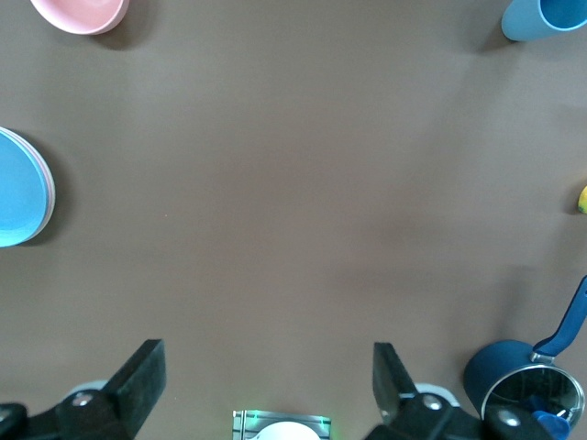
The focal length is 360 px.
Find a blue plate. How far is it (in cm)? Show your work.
Location: (25, 176)
Edges: (26, 145), (26, 239)
Size in the image = 239 - 145 = 94 px
Actual size: about 15.4 cm
Distance from the camera = focal length * actual size / size in the image = 360 * 15.4 / 94 = 59.0 cm
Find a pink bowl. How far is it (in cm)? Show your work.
Location: (84, 17)
Edges: (43, 17), (123, 17)
Size in the image = 123 - 43 = 80 px
Actual size: about 11.0 cm
Distance from the camera = focal length * actual size / size in the image = 360 * 11.0 / 80 = 49.5 cm
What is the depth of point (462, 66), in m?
0.545
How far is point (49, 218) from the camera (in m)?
0.593
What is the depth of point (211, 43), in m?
0.541
